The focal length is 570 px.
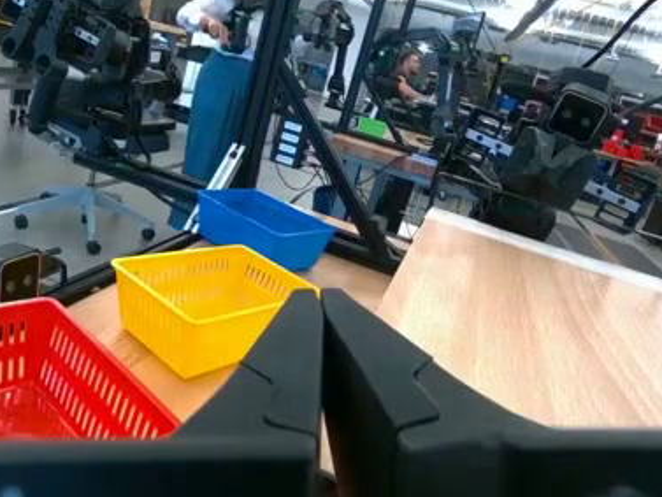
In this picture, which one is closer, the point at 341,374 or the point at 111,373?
the point at 341,374

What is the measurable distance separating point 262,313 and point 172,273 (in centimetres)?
10.5

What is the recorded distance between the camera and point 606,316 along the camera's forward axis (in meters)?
0.366

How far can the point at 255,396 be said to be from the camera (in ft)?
0.216

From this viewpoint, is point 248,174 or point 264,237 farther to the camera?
point 248,174

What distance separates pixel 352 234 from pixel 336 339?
793 millimetres

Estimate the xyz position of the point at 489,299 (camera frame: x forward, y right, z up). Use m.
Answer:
(0.336, 0.088, -0.028)

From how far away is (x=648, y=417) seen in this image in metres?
0.246

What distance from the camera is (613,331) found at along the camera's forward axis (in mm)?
343

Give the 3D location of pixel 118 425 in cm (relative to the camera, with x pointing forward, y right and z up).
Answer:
(32.8, -12.6, -10.5)

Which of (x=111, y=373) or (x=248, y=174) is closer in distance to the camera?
(x=111, y=373)

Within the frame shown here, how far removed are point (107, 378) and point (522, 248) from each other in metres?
0.338

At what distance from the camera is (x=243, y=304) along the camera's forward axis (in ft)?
1.832

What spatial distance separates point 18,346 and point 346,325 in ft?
1.132

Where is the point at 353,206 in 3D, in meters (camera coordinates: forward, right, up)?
(0.841, 0.031, 0.062)

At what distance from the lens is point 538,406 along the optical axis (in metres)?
0.229

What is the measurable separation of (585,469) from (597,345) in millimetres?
303

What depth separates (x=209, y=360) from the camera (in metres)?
0.441

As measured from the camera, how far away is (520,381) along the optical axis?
246mm

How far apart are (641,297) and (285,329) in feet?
1.358

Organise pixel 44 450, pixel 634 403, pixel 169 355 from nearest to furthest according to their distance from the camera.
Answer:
pixel 44 450 < pixel 634 403 < pixel 169 355

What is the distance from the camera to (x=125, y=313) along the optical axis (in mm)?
467

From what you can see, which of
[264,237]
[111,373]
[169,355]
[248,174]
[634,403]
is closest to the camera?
[634,403]
